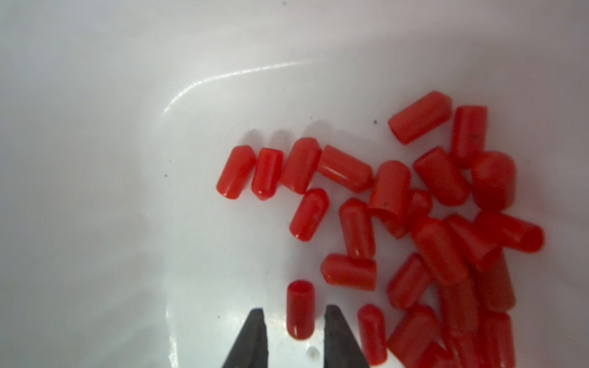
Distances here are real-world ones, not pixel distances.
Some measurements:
As the crow flies, point (171, 257) to point (460, 125) is 12.4 cm.
Measured point to point, point (111, 317) and the white tray at (22, 88) are 8.1 cm apart.
The distance between the lens and the white tray at (22, 88) is 7.5 cm.
Point (171, 257) has a depth from the camera of 12.9 cm.
Point (111, 317) sits 11.3 cm from the camera.
